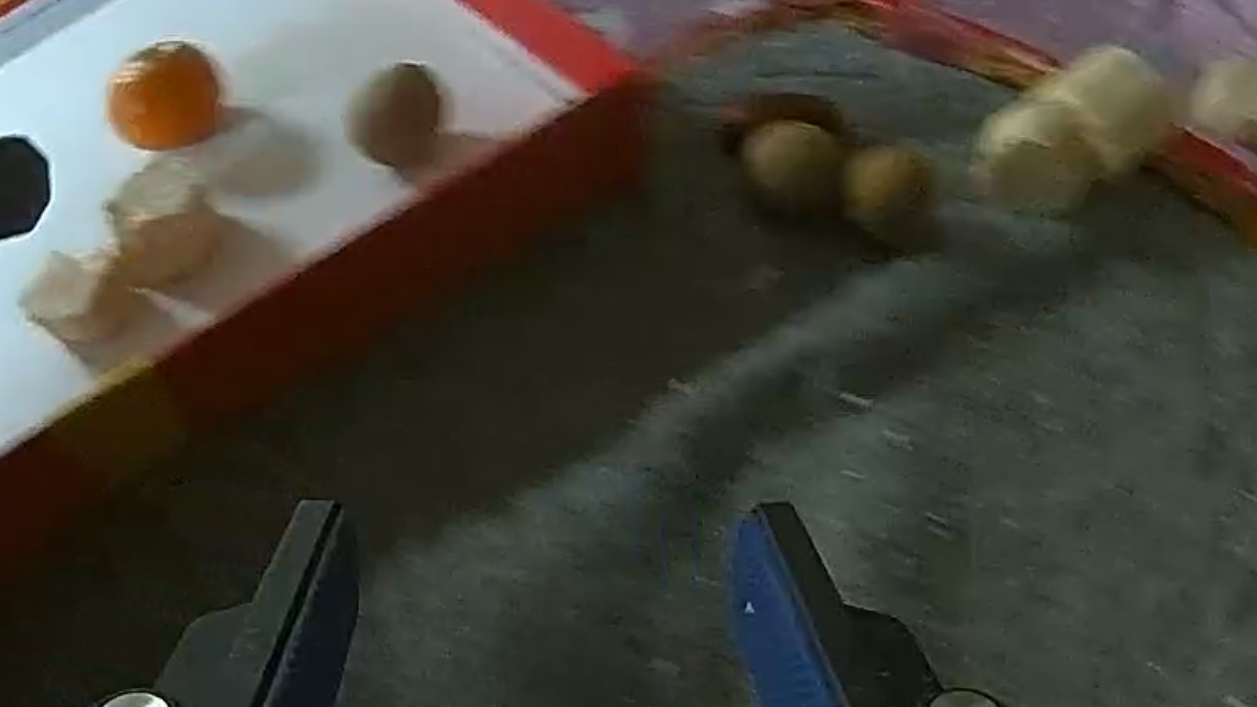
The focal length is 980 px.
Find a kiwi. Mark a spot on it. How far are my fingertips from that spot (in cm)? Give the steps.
Where the fingertips would meet: at (539, 552), depth ≈ 12.9 cm
Kiwi: at (397, 112), depth ≈ 23.1 cm
Ahead = object depth − fingertip depth = 23.1 − 12.9 = 10.2 cm
Right of the fingertips ≈ -3.4 cm
Down from the fingertips ≈ -7.8 cm
Distance = √(ahead² + right² + down²) = √(10.2² + (-3.4)² + (-7.8)²) = 13.3 cm
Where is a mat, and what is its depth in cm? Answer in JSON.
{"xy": [837, 425], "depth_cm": 18.4}
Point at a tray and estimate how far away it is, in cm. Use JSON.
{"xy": [144, 425], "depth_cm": 18.7}
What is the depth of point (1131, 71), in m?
0.191
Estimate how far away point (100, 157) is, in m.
0.274
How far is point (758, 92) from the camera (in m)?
0.230
